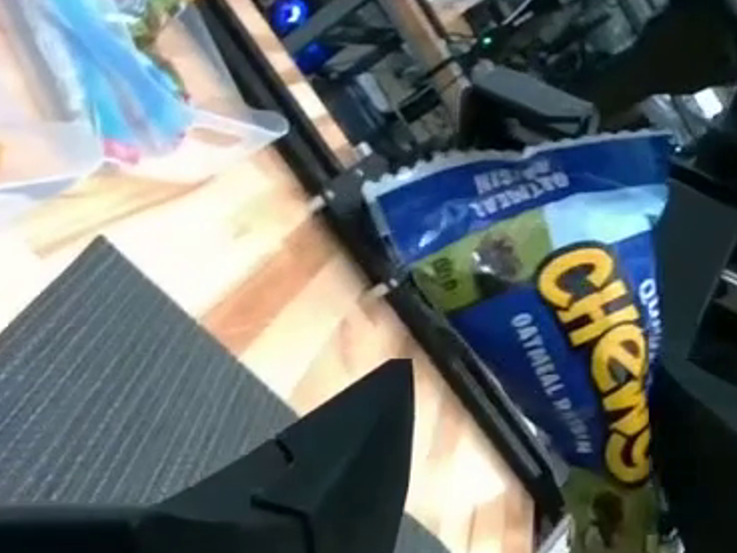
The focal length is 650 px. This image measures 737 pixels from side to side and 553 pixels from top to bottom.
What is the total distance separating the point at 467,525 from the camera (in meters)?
0.570

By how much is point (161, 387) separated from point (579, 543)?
31.9 cm

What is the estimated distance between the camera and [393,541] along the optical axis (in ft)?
0.301

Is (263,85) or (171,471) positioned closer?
(171,471)

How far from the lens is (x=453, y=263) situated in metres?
0.082

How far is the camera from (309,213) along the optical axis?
0.644 metres

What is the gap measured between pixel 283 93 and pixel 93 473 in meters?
0.465

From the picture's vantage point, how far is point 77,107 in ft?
1.425

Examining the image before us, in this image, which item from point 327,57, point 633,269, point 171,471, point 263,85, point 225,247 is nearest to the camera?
point 633,269

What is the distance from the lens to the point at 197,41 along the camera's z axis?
0.578 meters

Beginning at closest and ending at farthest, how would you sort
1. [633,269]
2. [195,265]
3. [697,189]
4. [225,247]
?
[633,269]
[697,189]
[195,265]
[225,247]

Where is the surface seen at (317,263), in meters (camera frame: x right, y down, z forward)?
(-0.043, -0.012, 0.602)

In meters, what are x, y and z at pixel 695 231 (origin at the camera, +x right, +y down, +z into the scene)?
(0.077, -0.011, 0.142)

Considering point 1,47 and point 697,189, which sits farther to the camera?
point 1,47

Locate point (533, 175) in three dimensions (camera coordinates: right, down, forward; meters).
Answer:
(0.021, -0.013, 0.081)

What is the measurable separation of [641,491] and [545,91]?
0.404ft

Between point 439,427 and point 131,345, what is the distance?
1.091 ft

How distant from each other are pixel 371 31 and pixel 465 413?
2.200m

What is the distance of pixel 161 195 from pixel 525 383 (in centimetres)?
42.7

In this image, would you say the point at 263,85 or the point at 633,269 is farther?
the point at 263,85

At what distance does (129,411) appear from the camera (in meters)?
0.358

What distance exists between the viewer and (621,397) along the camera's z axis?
0.276 feet

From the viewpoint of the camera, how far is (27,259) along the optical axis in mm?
360
